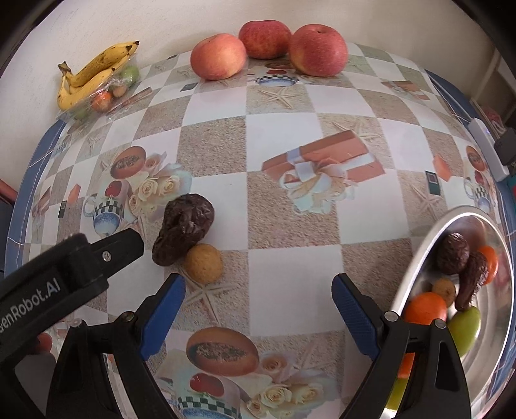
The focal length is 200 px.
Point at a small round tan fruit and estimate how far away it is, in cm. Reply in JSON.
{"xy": [203, 261], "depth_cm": 11.4}
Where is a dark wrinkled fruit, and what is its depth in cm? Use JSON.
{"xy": [189, 217], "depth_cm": 11.4}
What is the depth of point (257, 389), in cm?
10.3
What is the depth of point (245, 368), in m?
0.110
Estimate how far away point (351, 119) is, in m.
0.158
